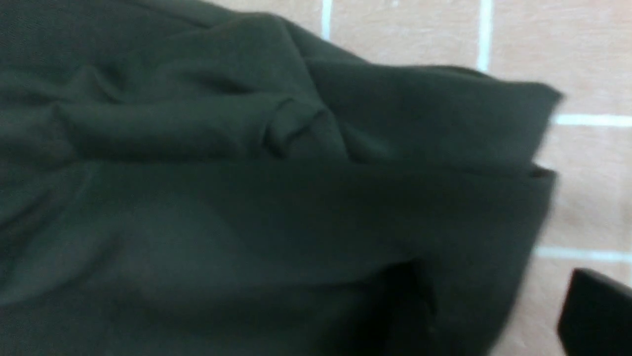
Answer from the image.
In camera coordinates, point (104, 176) has a depth of 5.5 inches.
The depth of point (96, 244) is 5.3 inches.
Relative to the camera, point (125, 15) sits at a depth of 5.6 inches.
A straight line from point (125, 15) to point (104, 176) would be 2.0 inches long.
From the viewpoint of this photo, point (36, 133) is 5.7 inches away.
The camera is separated from point (190, 32) by 5.4 inches.
The distance from the camera to point (340, 97) is 5.0 inches.
